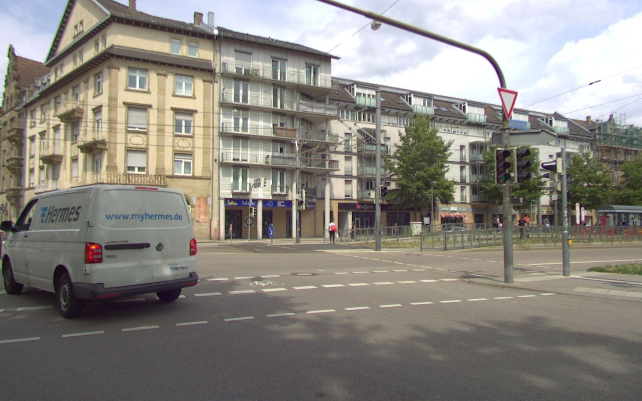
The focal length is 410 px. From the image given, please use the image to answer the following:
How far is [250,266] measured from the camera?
14.3 m

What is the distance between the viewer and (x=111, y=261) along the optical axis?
5.27 m

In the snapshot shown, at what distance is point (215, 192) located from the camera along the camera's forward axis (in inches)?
1464

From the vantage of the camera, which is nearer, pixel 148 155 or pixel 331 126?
pixel 148 155

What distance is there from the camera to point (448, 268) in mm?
14520

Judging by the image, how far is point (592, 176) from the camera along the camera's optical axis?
6020cm

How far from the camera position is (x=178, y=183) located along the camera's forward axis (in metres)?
35.7

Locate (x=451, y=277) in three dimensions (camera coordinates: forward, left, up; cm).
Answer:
(1196, -372, -215)

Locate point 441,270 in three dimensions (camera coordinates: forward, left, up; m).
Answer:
(13.87, -4.00, -2.26)

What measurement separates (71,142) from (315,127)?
82.2 feet

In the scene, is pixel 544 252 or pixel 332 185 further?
pixel 332 185

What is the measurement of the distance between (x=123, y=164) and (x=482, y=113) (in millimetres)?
48804

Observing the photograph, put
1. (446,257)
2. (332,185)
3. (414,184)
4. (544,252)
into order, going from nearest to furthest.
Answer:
(446,257) < (544,252) < (414,184) < (332,185)

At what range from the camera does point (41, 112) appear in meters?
45.0

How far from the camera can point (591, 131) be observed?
7220 cm

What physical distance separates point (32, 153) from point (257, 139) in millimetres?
29106

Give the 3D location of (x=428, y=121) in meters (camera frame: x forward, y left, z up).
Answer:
(46.80, -11.95, 8.62)

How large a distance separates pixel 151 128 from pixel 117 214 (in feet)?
107

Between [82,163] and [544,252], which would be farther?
[82,163]

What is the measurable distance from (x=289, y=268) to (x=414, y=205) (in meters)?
33.7

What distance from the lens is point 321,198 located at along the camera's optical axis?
47425 millimetres

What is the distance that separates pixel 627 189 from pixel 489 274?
2803 inches

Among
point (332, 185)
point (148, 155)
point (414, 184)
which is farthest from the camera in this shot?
point (332, 185)
